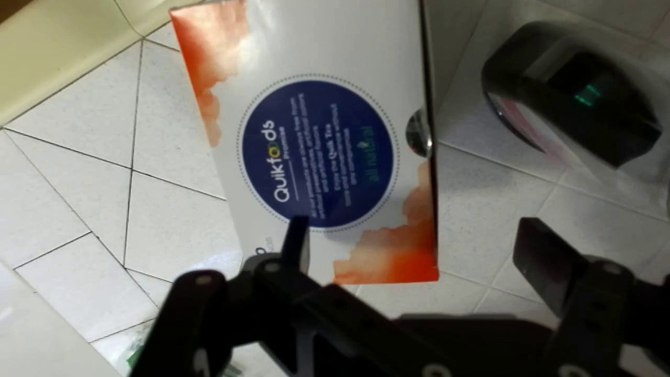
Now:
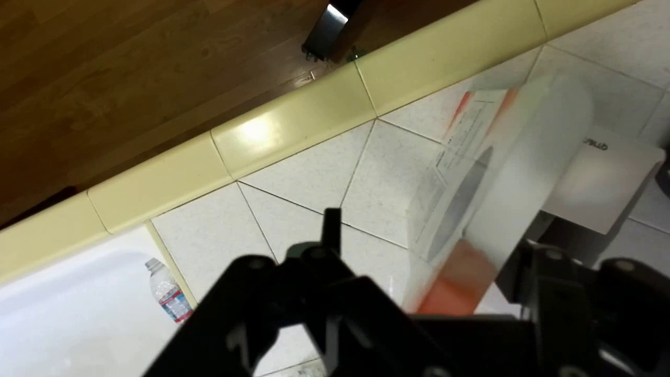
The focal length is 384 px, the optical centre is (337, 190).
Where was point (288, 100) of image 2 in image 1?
[16, 21]
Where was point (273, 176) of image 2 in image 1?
[43, 120]
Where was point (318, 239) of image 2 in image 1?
[121, 192]
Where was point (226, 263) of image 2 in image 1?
[26, 224]
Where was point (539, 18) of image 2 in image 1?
out of view
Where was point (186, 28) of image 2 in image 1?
out of view
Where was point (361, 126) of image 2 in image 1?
[128, 51]
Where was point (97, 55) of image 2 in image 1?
out of view
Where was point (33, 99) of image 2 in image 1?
out of view
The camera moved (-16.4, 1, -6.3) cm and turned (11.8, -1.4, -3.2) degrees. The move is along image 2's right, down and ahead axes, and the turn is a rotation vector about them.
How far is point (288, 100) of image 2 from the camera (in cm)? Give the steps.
In image 1: (16, 21)
Lens distortion: small
With the camera's turn undone = (16, 21) rotated by (-11.8, 1.4, 3.2) degrees = (59, 95)
Shift in x = 59 - 288 = -229 px
Pixels from centre = 59 - 337 = -278 px
Depth = (focal length * move right - pixels from centre * move ahead) / shift = (384 * (-16.4) - (-278) * (-6.3)) / (-229) = (-6297.6 - 1751.4) / (-229) = -8049 / (-229) = 35.1 cm
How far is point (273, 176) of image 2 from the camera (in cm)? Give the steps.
In image 1: (43, 120)
Lens distortion: small
With the camera's turn undone = (43, 120) rotated by (-11.8, 1.4, 3.2) degrees = (65, 185)
Shift in x = 65 - 273 = -208 px
Pixels from centre = 65 - 337 = -272 px
Depth = (focal length * move right - pixels from centre * move ahead) / shift = (384 * (-16.4) - (-272) * (-6.3)) / (-208) = (-6297.6 - 1713.6) / (-208) = -8011.2 / (-208) = 38.5 cm
